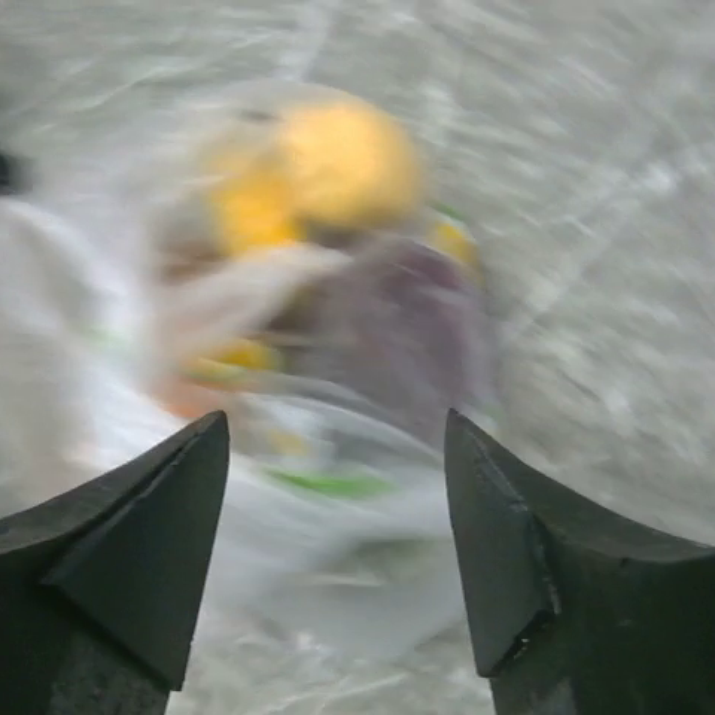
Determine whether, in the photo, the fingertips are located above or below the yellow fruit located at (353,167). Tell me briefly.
The fingertips appear below the yellow fruit located at (353,167) in the photo.
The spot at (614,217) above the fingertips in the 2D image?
Yes.
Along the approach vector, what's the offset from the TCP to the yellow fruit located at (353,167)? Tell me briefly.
Looks like 19 cm.
